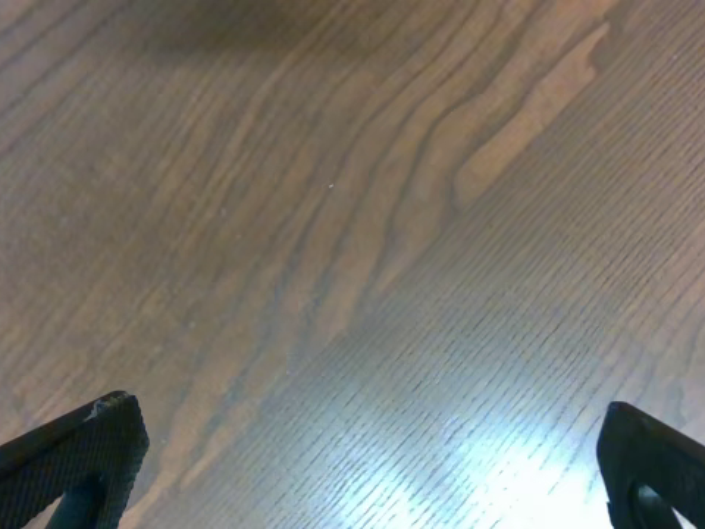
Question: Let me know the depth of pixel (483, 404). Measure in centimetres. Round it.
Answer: 27cm

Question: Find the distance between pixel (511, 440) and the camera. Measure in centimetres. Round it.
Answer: 27cm

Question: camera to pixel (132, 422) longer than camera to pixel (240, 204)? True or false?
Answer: false

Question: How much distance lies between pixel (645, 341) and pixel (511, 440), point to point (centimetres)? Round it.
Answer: 9cm

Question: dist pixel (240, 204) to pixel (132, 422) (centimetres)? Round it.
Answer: 18cm

